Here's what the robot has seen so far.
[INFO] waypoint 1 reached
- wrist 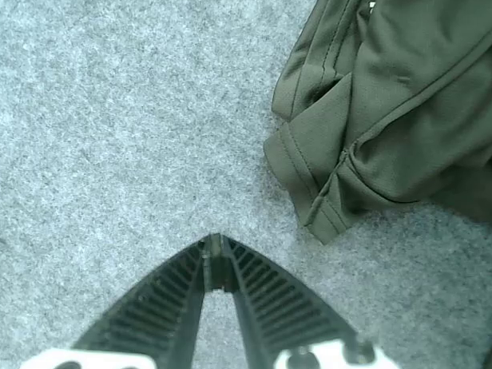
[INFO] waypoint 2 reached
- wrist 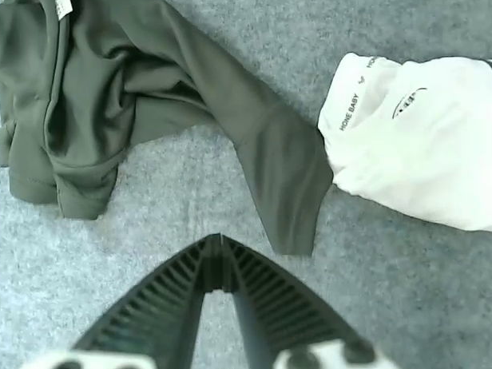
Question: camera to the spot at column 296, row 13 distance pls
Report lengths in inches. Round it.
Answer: ~11 in

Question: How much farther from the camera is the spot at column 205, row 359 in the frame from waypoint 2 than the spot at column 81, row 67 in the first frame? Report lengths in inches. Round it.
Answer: 2 in

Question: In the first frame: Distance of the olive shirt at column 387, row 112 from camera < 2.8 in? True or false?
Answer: false

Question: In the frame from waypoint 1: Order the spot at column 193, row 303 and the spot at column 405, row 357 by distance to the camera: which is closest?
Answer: the spot at column 193, row 303

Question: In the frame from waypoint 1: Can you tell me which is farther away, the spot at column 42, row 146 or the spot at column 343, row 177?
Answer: the spot at column 42, row 146

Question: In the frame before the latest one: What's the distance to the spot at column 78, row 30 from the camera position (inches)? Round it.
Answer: ~9 in

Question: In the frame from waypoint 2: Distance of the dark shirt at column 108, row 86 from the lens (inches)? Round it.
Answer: ~10 in

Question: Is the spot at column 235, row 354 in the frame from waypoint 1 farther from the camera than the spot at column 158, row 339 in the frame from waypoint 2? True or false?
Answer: true

